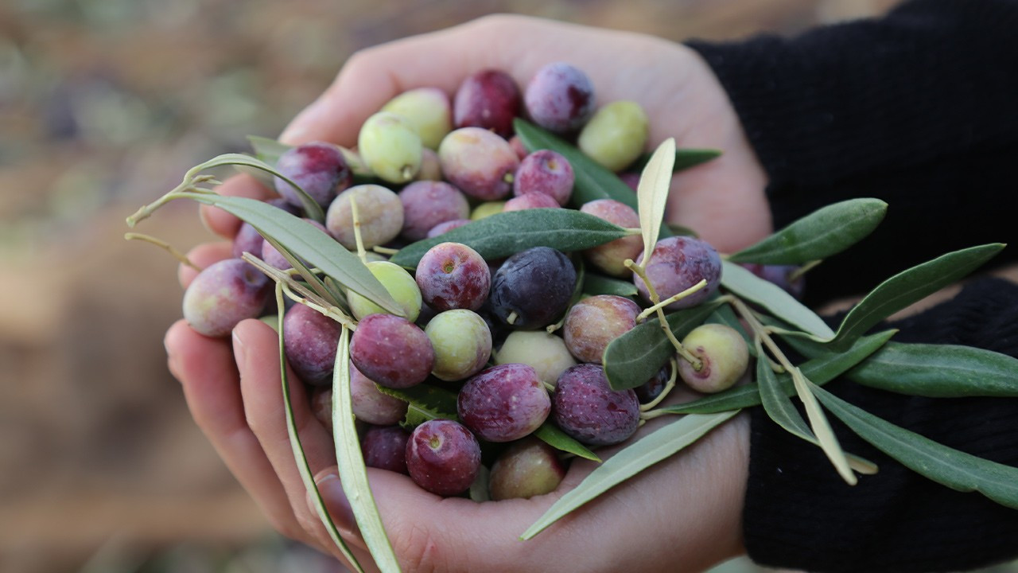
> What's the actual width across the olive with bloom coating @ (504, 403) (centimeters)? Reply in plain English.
To fit around the olive with bloom coating @ (504, 403), the fingers should spread 1.7cm.
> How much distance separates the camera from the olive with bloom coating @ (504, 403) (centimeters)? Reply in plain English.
The olive with bloom coating @ (504, 403) lies at roughly 23.2cm from the camera.
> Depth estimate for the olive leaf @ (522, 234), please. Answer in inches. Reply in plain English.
The camera is separated from the olive leaf @ (522, 234) by 9.9in.
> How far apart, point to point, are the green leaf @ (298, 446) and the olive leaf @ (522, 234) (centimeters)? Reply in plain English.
The 3D distance between the green leaf @ (298, 446) and the olive leaf @ (522, 234) comes to 7.2cm.
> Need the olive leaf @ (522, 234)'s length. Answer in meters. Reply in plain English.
The true length of the olive leaf @ (522, 234), not its pixel size, is 0.057m.
